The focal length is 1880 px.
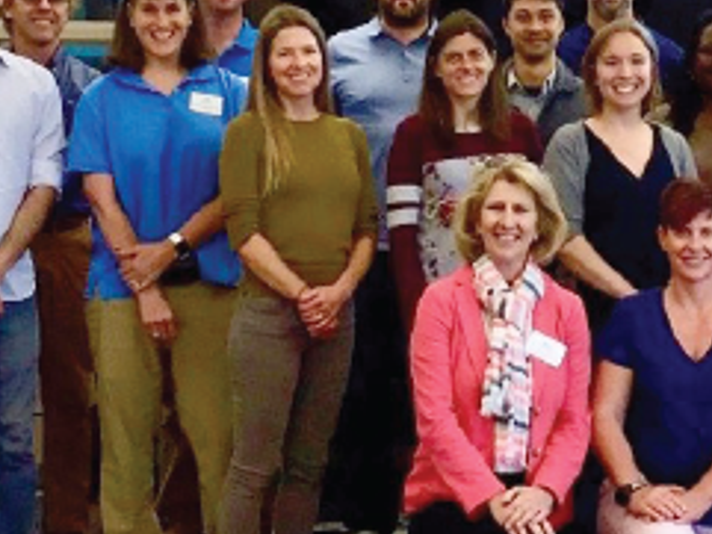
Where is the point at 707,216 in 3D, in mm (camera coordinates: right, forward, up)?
(650, 3447, 94)

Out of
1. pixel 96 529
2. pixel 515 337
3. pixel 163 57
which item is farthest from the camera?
pixel 96 529

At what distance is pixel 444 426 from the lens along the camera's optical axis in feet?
11.3

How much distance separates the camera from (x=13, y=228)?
405 centimetres

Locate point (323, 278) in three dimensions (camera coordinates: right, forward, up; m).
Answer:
(-0.06, 3.87, -0.02)

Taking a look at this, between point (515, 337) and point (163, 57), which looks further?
point (163, 57)

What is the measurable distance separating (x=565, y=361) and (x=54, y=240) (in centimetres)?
151

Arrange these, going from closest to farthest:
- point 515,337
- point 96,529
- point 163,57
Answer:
point 515,337 < point 163,57 < point 96,529

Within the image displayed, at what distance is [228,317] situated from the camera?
13.2 ft

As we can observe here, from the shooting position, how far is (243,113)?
3.92 m

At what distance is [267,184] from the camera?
384 centimetres

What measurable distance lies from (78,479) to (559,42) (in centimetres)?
158

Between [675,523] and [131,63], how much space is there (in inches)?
62.2

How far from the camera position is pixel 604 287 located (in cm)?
378

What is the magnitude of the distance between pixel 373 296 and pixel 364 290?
0.12 feet

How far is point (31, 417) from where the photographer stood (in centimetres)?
413

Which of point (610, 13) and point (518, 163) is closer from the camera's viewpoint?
point (518, 163)

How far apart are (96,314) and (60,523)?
719 millimetres

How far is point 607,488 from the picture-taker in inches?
140

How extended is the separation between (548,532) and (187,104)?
1.33 m

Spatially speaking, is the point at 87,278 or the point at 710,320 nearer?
the point at 710,320

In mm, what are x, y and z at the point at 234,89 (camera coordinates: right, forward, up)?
(-264, 4209, 390)

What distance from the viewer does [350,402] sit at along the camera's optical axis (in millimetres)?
4756
